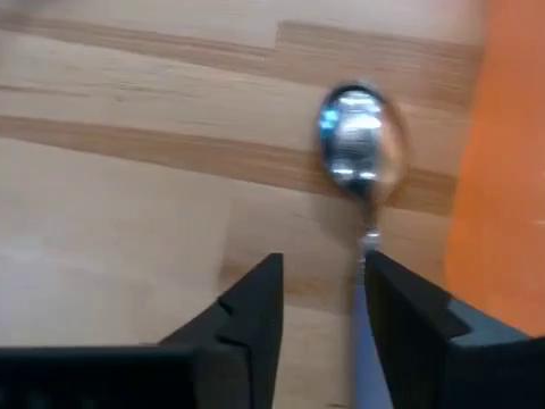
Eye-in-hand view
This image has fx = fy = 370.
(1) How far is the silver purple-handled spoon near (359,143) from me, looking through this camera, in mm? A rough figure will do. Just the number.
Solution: 139
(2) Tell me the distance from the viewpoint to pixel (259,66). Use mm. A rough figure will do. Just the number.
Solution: 150
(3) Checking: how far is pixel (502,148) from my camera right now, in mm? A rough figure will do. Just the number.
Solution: 145
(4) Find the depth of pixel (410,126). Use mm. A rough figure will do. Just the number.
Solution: 147
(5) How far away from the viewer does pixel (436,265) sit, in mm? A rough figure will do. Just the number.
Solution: 139
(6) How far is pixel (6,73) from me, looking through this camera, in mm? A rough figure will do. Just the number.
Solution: 150
